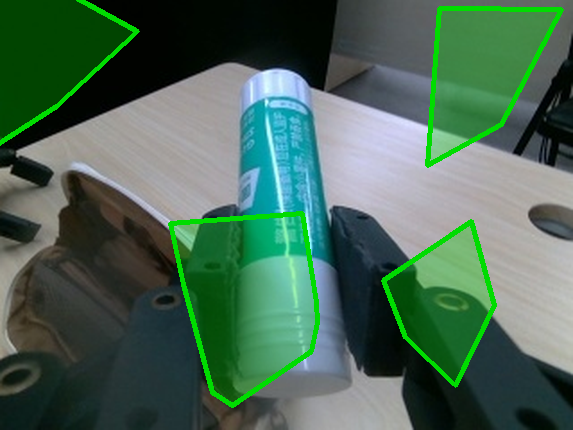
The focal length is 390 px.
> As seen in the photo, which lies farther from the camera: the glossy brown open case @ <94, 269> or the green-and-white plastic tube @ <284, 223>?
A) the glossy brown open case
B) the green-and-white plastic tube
A) the glossy brown open case
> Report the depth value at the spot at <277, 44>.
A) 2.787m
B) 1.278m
B) 1.278m
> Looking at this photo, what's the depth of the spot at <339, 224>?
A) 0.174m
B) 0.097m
B) 0.097m
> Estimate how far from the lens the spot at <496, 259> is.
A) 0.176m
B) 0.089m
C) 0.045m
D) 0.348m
D) 0.348m
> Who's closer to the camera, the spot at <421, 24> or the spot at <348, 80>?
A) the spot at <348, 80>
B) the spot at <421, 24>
B) the spot at <421, 24>
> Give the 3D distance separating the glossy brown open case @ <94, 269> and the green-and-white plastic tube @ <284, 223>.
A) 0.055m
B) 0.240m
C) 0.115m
B) 0.240m
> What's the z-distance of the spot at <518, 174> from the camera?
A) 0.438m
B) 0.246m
A) 0.438m
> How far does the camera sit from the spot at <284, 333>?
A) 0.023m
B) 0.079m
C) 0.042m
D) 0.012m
B) 0.079m
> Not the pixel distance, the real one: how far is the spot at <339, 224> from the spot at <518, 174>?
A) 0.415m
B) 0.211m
A) 0.415m
